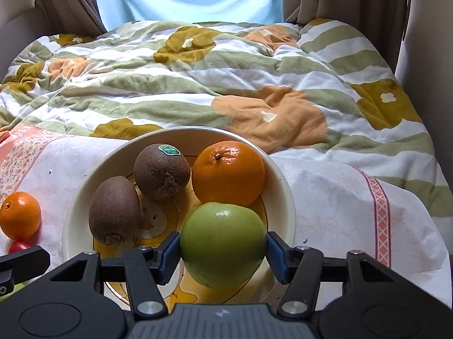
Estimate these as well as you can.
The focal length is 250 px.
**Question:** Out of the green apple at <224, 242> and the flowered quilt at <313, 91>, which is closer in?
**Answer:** the green apple

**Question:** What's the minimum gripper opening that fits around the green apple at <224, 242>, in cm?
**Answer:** 4.4 cm

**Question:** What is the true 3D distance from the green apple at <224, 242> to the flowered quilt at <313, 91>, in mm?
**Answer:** 566 mm

